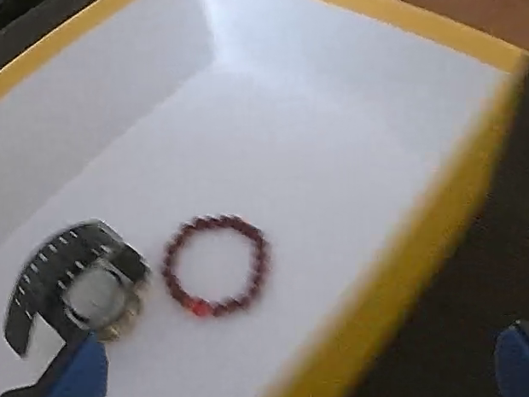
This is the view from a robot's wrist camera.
### Would the red-corded charm located at (205,309) go between two walls 13 cm apart?
yes

### How far off is the red-corded charm located at (205,309) from whoever took this picture?
Roughly 28.1 cm.

### Measure the box located at (223,81) to the red-corded charm located at (205,309), straight line.
Roughly 19.2 cm.

